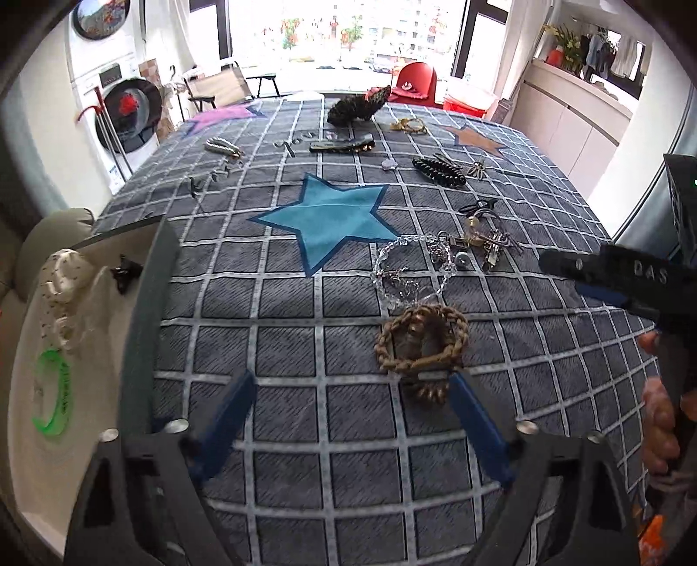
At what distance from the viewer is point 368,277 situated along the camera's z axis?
192 mm

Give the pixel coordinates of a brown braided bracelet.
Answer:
[421, 339]

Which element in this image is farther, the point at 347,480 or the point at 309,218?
the point at 309,218

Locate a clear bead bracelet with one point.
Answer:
[405, 270]

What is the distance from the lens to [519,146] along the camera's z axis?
0.40 metres

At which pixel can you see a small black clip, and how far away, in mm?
(124, 272), 163 mm

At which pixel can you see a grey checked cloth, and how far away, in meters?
[305, 331], 0.167 meters

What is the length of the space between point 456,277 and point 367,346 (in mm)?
93

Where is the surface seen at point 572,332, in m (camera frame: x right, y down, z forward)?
(0.195, 0.030, 0.176)

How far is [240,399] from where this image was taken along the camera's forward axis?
0.09 metres

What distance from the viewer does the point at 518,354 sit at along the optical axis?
165 mm

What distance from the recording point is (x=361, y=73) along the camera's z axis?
149.6 cm

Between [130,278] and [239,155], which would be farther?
[239,155]

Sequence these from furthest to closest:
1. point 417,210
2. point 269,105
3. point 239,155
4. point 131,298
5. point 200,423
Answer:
1. point 269,105
2. point 239,155
3. point 417,210
4. point 131,298
5. point 200,423

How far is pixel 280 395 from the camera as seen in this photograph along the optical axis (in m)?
0.14

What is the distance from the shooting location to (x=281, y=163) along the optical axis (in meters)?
0.27

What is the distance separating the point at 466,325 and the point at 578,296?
0.16 metres

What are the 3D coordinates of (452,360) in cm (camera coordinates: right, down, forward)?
(6.1, 3.8, 15.2)

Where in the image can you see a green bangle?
(52, 392)

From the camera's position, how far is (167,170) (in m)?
0.28

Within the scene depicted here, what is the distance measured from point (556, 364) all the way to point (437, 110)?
53.1 cm

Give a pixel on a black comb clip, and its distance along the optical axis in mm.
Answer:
(436, 172), 268 mm

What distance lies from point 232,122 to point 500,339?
51.2 centimetres
